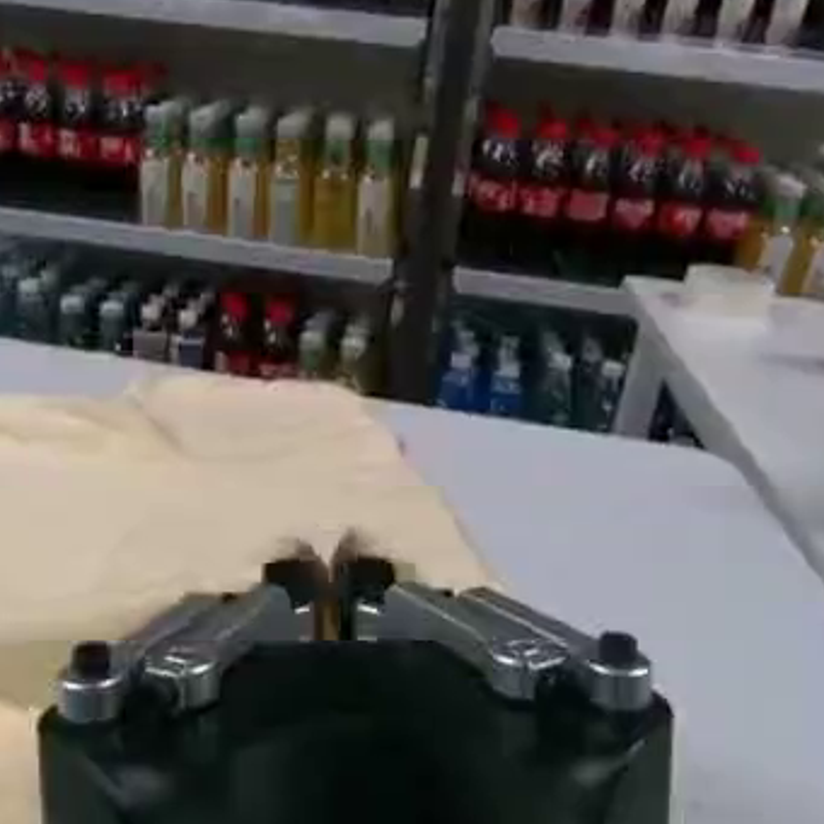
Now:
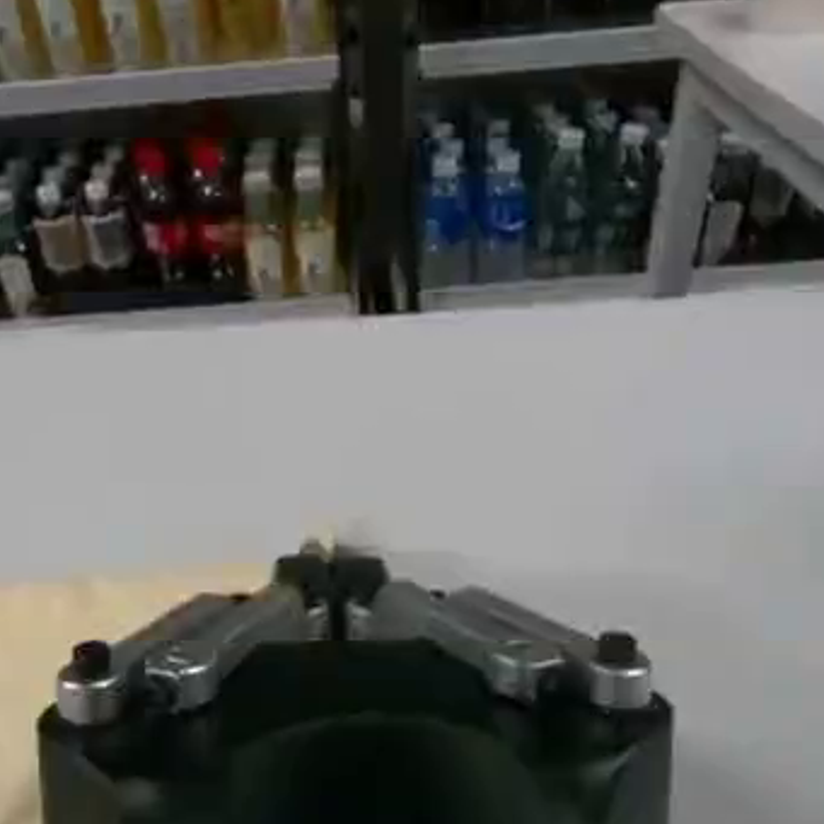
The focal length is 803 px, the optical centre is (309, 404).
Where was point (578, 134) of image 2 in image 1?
[568, 359]
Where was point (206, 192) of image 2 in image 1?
[271, 339]
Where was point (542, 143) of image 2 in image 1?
[540, 360]
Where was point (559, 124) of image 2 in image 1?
[555, 349]
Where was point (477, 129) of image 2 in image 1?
[494, 340]
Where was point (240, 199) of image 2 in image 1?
[296, 350]
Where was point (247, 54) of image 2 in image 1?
[326, 246]
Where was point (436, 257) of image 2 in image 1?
hidden
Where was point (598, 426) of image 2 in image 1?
[454, 468]
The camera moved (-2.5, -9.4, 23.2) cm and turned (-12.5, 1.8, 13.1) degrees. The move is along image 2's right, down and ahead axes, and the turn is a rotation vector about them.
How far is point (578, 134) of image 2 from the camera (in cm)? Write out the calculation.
Same point in image 1: (568, 359)
Lens distortion: small
Corrected for the turn = (568, 359) rotated by (12.5, -1.8, -13.1) degrees = (514, 123)
Shift in x = 514 - 578 = -64 px
Pixels from centre = 514 - 309 = 205 px
Depth = (focal length * move right - pixels from centre * move ahead) / shift = (803 * (-2.5) - 205 * 23.2) / (-64) = (-2007.5 - 4756) / (-64) = -6763.5 / (-64) = 105.7 cm
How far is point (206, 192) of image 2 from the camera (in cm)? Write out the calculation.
Same point in image 1: (271, 339)
Lens distortion: small
Corrected for the turn = (271, 339) rotated by (12.5, -1.8, -13.1) degrees = (209, 172)
Shift in y = 172 - 192 = -20 px
Pixels from centre = 172 - 404 = -232 px
Depth = (focal length * move down - pixels from centre * move ahead) / shift = (803 * (-9.4) - (-232) * 23.2) / (-20) = (-7548.2 - (-5382.4)) / (-20) = -2165.8 / (-20) = 108.3 cm
